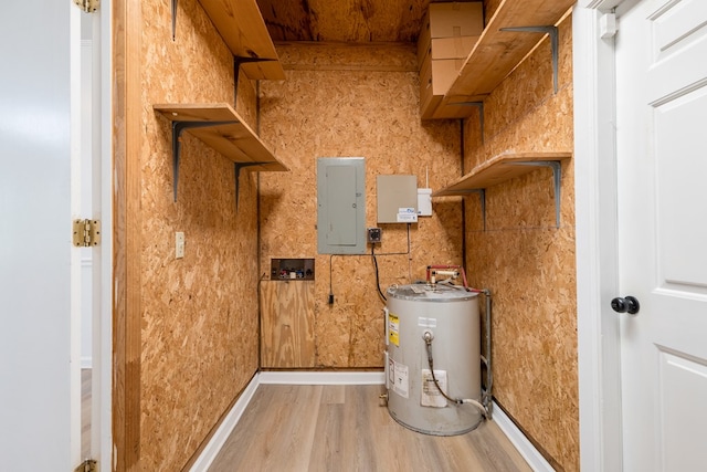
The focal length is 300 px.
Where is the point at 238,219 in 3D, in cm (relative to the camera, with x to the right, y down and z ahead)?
(-85, -12, 220)

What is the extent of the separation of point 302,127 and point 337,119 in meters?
0.32

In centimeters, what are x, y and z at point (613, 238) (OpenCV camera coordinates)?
(103, 1, 118)

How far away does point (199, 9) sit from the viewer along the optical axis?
1623mm

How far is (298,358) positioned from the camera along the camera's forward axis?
2574 millimetres

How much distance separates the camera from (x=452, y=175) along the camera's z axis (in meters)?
2.68

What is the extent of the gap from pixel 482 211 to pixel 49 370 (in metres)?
2.48

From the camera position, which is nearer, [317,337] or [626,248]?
[626,248]

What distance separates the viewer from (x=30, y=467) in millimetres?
1035

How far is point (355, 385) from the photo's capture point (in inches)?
100

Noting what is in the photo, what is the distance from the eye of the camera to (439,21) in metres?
2.21

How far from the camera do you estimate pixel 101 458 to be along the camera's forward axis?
105 centimetres

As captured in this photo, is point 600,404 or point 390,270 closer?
point 600,404

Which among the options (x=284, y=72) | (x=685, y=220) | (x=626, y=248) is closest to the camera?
(x=685, y=220)

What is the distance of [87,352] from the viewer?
275 centimetres

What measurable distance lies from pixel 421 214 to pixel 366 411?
1.61 metres

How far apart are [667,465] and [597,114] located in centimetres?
128

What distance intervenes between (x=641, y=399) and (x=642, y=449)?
183 mm

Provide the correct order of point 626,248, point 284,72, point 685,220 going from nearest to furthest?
point 685,220, point 626,248, point 284,72

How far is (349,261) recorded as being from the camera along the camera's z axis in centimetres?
263

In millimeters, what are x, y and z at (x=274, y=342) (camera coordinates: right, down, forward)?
(-683, 917, 2590)

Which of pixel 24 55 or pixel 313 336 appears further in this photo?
pixel 313 336

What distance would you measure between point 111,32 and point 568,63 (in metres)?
1.84
